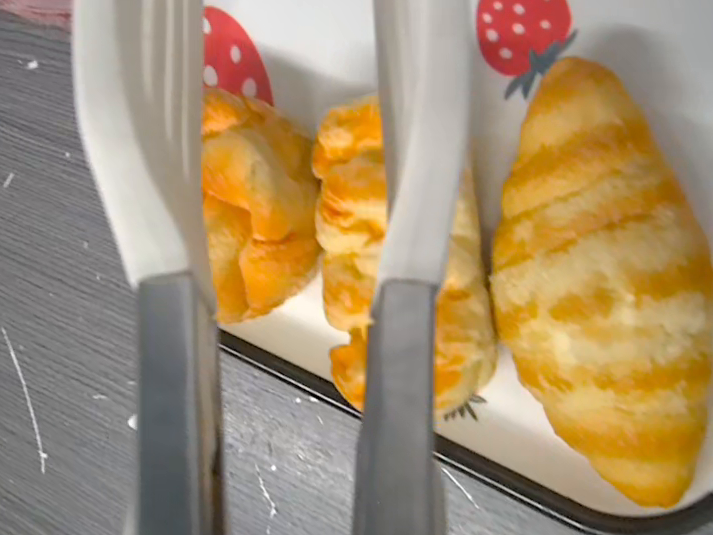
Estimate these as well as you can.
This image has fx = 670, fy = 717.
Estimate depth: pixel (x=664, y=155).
about 25.0 centimeters
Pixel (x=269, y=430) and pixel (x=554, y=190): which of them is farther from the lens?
pixel (x=269, y=430)
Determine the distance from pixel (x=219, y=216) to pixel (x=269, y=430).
about 10.4 centimeters
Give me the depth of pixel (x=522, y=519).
about 27.2 centimeters
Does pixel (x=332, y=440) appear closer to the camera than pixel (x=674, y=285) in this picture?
no
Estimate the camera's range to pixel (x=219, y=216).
about 25.1 centimeters
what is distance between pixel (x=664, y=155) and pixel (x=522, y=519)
about 13.9 centimeters
